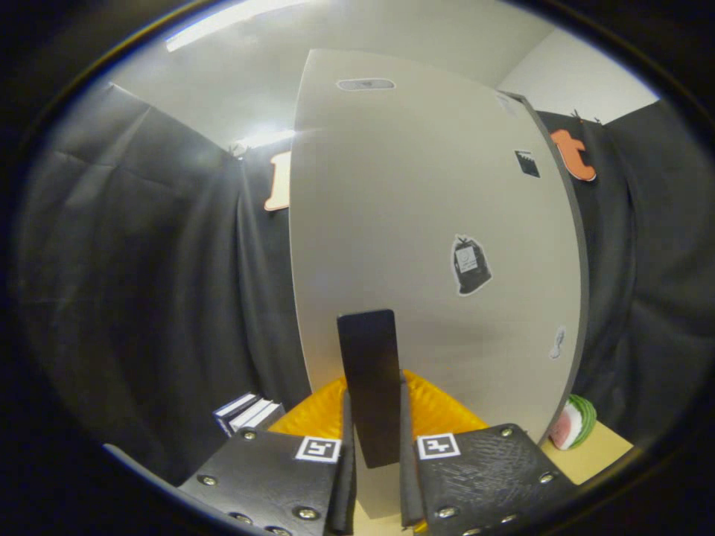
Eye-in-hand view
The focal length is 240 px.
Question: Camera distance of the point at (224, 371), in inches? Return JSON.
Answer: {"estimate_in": 25.5}

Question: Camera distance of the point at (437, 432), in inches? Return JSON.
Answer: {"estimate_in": 2.9}

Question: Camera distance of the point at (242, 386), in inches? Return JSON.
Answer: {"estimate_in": 26.9}

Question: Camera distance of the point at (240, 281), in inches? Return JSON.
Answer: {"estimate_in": 32.0}

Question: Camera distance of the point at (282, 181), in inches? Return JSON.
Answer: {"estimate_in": 32.9}

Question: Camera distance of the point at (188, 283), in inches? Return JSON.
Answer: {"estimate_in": 24.4}

